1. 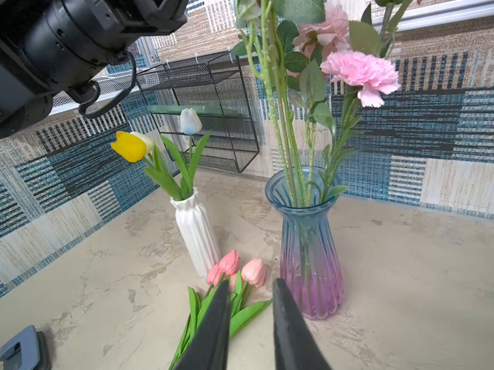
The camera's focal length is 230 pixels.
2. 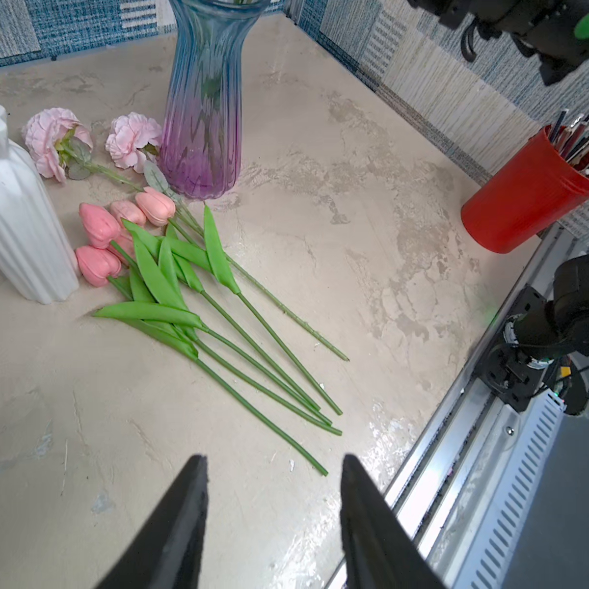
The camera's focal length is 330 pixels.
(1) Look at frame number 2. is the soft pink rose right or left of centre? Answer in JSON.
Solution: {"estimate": "left"}
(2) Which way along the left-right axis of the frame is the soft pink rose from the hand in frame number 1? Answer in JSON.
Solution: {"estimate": "right"}
